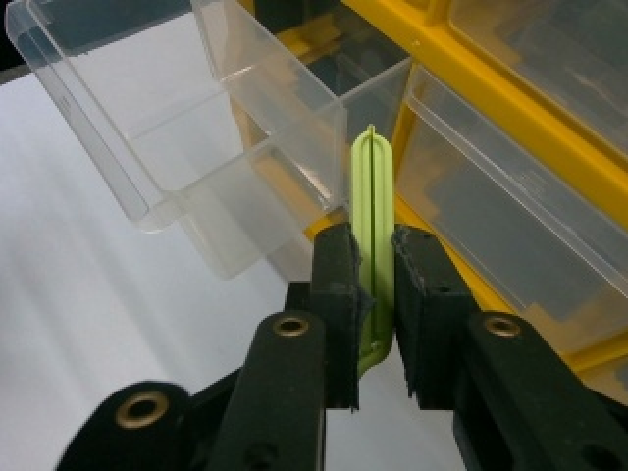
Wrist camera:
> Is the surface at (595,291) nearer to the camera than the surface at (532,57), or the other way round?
surface at (532,57)
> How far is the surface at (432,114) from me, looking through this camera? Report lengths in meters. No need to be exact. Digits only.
0.15
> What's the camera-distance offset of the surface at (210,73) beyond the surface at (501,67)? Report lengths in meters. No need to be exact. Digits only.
0.12
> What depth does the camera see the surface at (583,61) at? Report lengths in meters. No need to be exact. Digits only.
0.11
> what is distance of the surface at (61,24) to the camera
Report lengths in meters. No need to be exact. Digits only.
0.19
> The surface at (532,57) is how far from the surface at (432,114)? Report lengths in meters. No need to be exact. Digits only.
0.04
